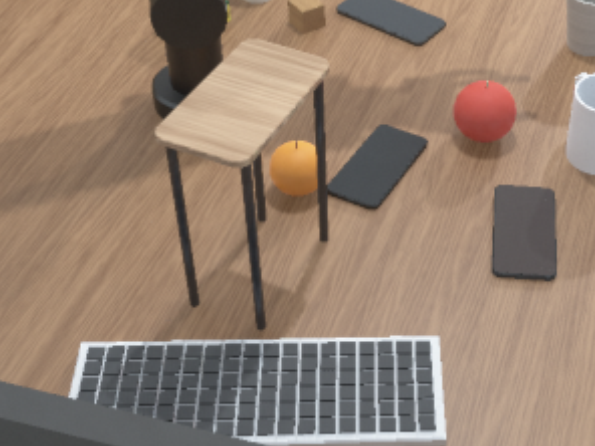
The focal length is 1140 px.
Input: Tell me how far into the scene the phone near (376, 167) sits, measured from the camera. In centimetres, please.
Output: 137.4 centimetres.
Input: Please compare the surface at (336, 107) and the surface at (272, 394) and say which is nearer to the camera.
Output: The closer one is the surface at (272, 394).
Input: Estimate the distance between the camera and the keyboard near (278, 388). In centimetres, please.
Output: About 113.1 centimetres.
Input: Where along the depth axis is the surface at (286, 183), counting from the camera, in centimetres?
Output: 132.1 centimetres or so.
Input: How far does the surface at (292, 87) lie from the point of view of this shot, in centimetres?
Output: Estimated at 111.4 centimetres.
Input: How far does the camera sit from the surface at (553, 262), in centimetres?
Output: Maybe 124.4 centimetres.
